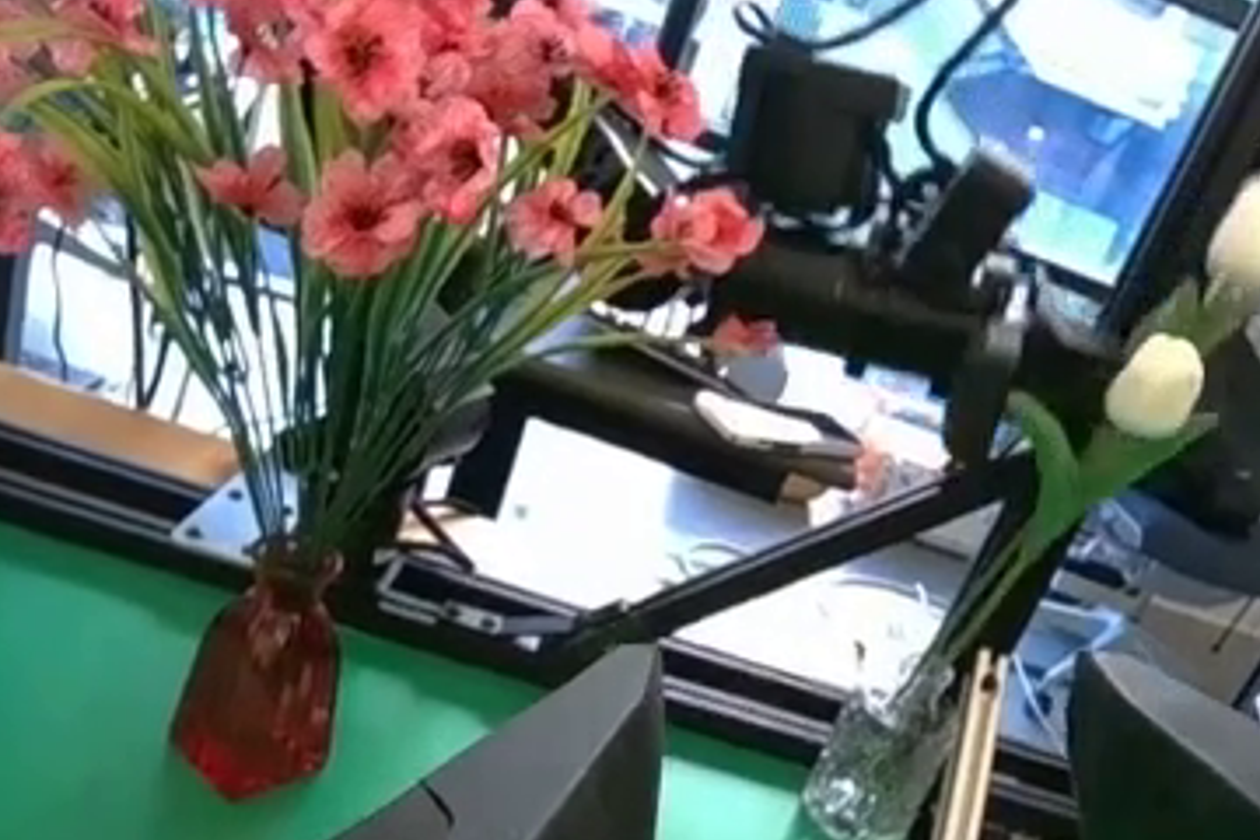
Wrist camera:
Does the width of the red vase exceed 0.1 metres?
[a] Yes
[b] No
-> b
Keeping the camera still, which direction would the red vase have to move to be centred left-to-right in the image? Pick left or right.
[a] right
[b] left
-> a
